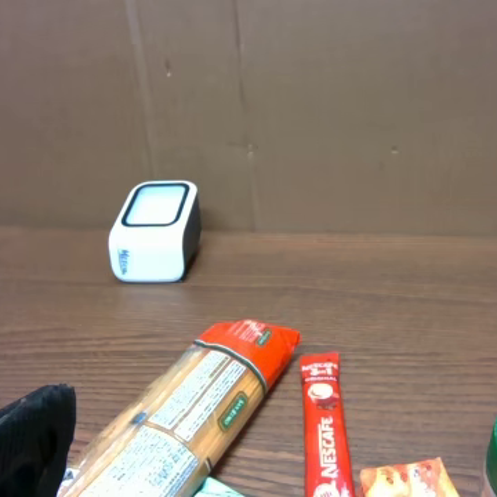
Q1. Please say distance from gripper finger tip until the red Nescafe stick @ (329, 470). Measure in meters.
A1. 0.213

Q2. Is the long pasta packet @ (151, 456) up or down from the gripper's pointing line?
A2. down

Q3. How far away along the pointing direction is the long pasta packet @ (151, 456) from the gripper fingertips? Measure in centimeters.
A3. 11.5

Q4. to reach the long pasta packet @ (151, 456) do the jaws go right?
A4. No.

